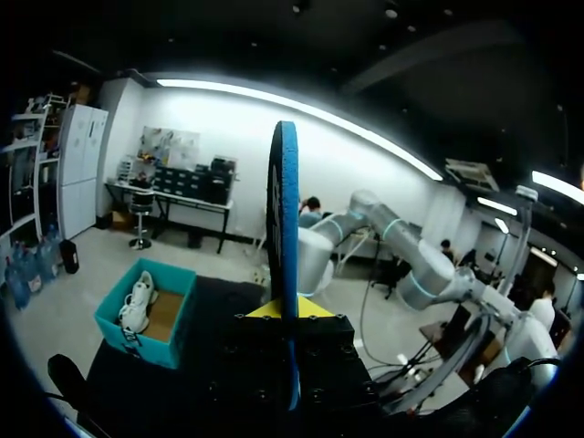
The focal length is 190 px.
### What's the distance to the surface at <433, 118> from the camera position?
It's roughly 245.9 centimeters from the lens.

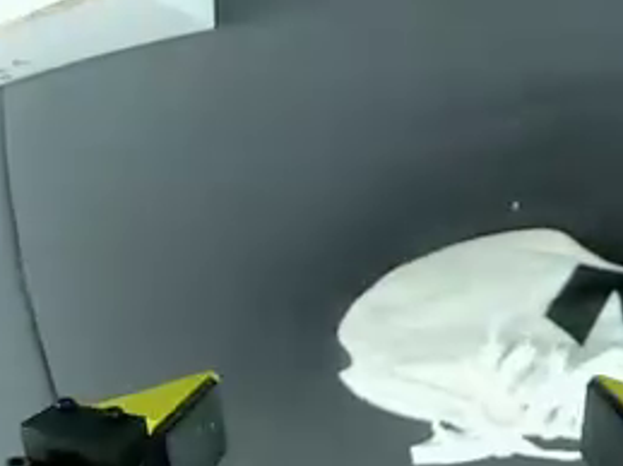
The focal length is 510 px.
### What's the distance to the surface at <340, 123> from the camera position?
It's roughly 29.6 centimeters from the lens.

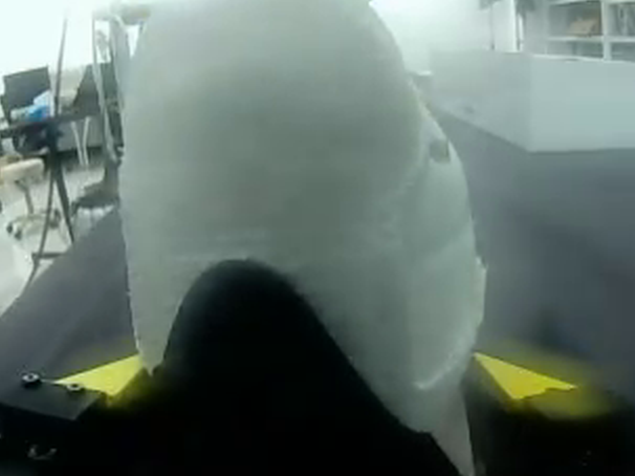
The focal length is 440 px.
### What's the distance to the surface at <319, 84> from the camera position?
It's roughly 6.3 centimeters from the lens.

